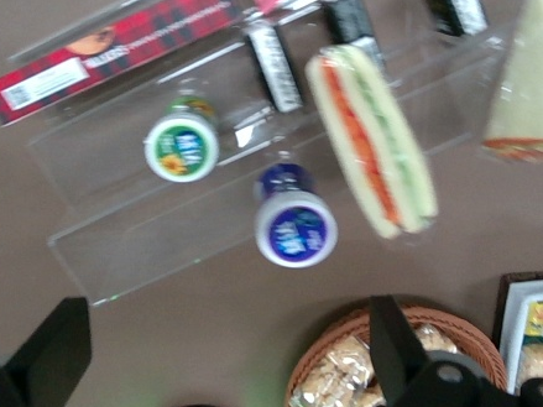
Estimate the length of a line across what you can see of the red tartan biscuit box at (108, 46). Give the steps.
True size: about 4.1 cm
Endpoints: (100, 27), (120, 72)
Size in pixels = sqrt((120 - 100)^2 + (72 - 27)^2) = 49 px
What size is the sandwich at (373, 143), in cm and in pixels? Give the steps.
True size: about 14.8 cm
Endpoints: (332, 47), (412, 232)
Size in pixels = sqrt((412 - 332)^2 + (232 - 47)^2) = 202 px
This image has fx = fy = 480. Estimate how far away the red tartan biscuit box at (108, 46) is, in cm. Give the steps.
Distance from the camera = focal length * true size / size in pixels = 480 * 4.1 / 49 = 40.2 cm
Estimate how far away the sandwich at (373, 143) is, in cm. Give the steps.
Distance from the camera = focal length * true size / size in pixels = 480 * 14.8 / 202 = 35.2 cm
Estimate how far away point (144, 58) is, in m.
0.41
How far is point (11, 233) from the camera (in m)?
0.57
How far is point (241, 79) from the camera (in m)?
0.52
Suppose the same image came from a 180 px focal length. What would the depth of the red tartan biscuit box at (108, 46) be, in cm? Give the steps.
Distance from the camera = focal length * true size / size in pixels = 180 * 4.1 / 49 = 15.1 cm
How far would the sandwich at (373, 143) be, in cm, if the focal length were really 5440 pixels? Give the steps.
Distance from the camera = focal length * true size / size in pixels = 5440 * 14.8 / 202 = 398.6 cm
